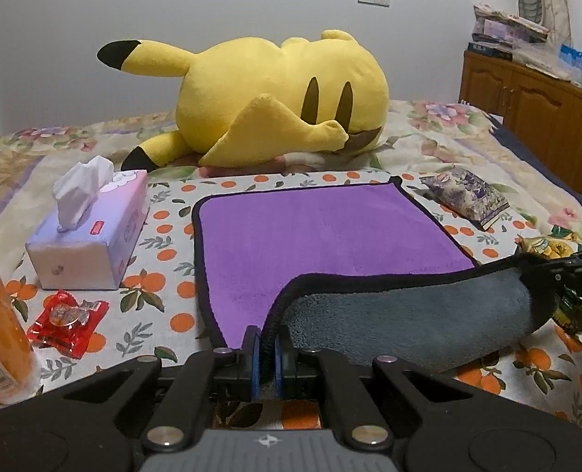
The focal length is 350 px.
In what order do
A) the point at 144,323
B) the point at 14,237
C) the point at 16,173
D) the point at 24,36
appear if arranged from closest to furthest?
the point at 144,323 < the point at 14,237 < the point at 16,173 < the point at 24,36

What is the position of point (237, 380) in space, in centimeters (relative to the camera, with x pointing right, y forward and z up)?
(-1.5, 9.2, -4.1)

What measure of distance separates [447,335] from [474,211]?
279mm

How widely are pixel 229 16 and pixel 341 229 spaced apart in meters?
1.359

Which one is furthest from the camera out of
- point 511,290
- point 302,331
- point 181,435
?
point 511,290

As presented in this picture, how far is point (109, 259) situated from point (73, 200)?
61 mm

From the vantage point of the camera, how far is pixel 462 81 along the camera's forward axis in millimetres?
1653

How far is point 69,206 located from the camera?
0.814 feet

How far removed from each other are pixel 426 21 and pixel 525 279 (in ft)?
5.744

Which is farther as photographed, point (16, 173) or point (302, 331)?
point (16, 173)

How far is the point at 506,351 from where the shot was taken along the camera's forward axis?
0.800ft

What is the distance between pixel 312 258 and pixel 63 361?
9.59 inches

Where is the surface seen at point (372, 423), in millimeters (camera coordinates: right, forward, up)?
(17, 62, -38)

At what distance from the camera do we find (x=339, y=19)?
138.8 centimetres

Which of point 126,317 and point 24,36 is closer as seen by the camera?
point 126,317

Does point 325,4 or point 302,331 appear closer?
point 302,331

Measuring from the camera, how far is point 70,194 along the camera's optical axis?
0.797 feet

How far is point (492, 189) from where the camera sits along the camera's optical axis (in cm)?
46.0

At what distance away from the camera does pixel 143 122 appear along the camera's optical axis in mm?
766

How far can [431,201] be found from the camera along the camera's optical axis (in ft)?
1.526

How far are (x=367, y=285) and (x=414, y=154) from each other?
55.5cm

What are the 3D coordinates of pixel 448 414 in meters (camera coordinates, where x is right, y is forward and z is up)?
(0.035, 0.062, -0.038)

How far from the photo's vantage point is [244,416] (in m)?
0.198
